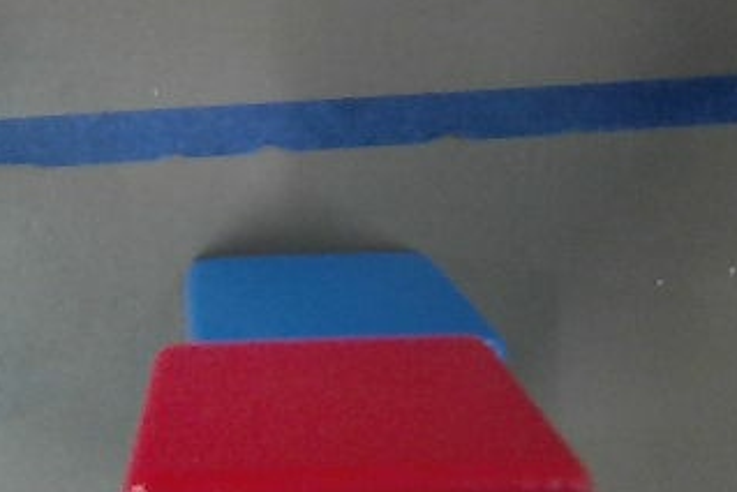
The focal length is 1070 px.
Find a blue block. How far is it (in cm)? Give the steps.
Position in the image: (296, 299)
Opposite edges: (185, 290), (471, 305)
Apparent span = √((471 - 185)² + (305 - 290)²) = 286 px
Real span ≈ 5.2 cm
Depth = focal length · real span / apparent span = 1070 · 5.2 / 286 = 19.5 cm
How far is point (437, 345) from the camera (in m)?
0.153
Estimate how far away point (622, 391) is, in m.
0.223
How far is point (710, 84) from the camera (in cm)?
21.1
